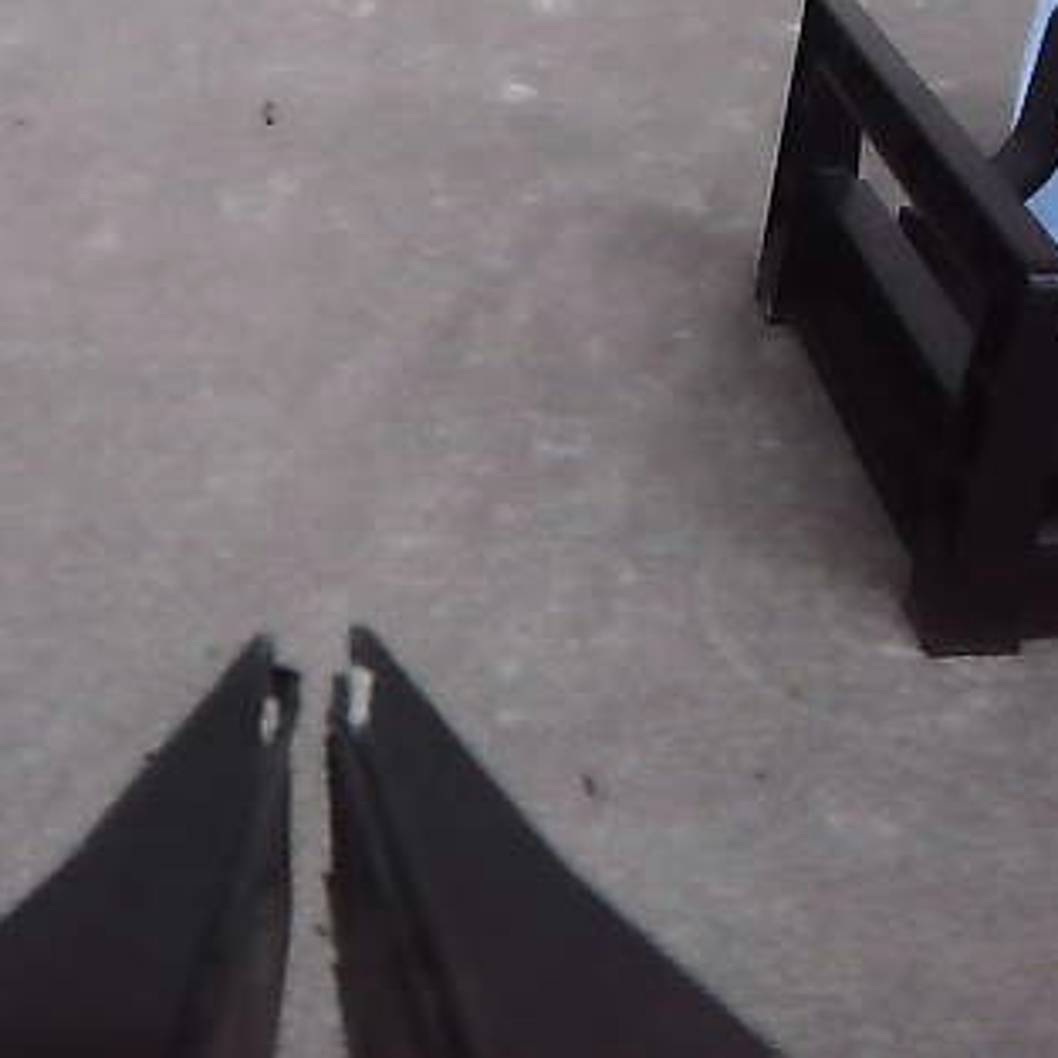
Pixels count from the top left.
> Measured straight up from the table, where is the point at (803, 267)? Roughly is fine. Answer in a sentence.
Its height is 0.02m.
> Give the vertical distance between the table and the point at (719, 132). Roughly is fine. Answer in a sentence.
It's 0.00m up.
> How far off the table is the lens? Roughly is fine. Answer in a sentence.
The camera is at 0.21m.
